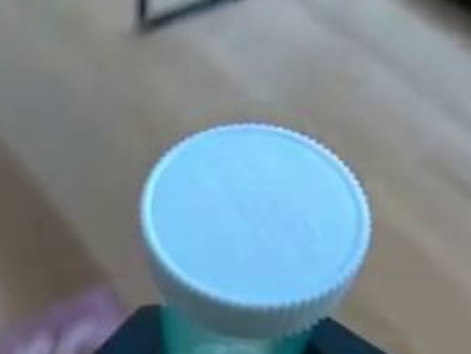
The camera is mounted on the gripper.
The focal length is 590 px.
**Question:** teleop here, will the white cap fit between the pads at 0.01 m open?
**Answer:** No

